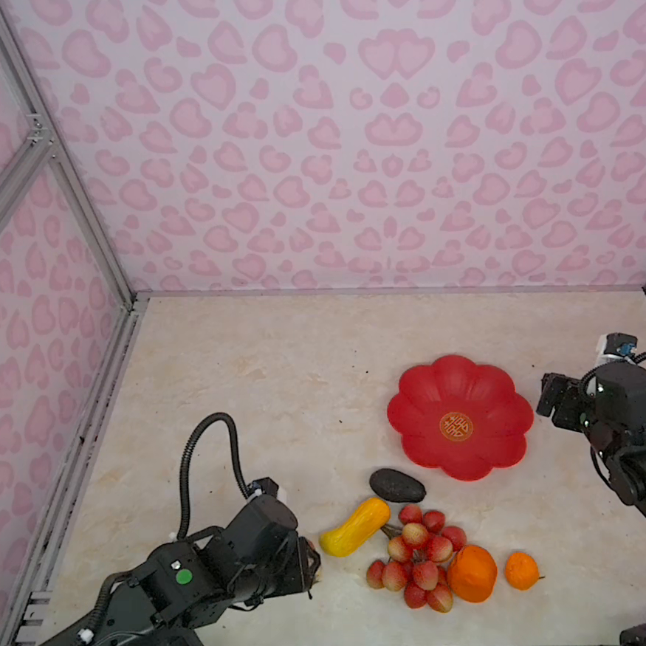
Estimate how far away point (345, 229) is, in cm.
114.5
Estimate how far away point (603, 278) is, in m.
1.26
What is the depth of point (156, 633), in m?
0.52
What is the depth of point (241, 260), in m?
1.20
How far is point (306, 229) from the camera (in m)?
1.15
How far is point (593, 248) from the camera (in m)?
1.19
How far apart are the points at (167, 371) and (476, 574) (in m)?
0.70
